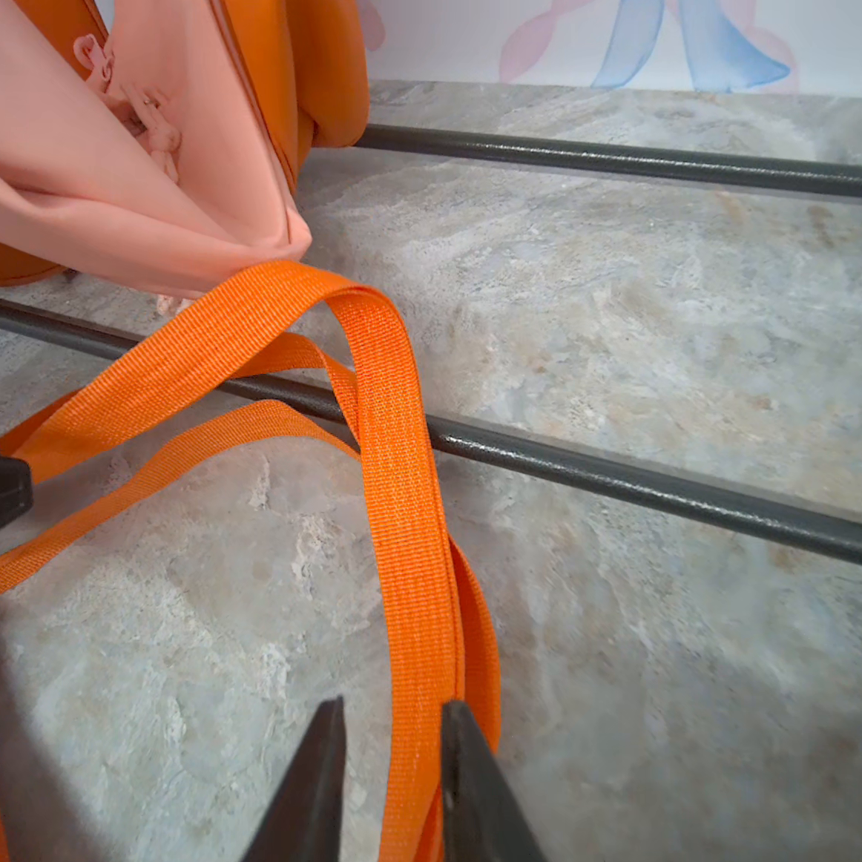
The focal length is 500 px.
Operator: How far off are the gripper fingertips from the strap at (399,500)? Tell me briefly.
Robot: I'd put it at 8.4 cm.
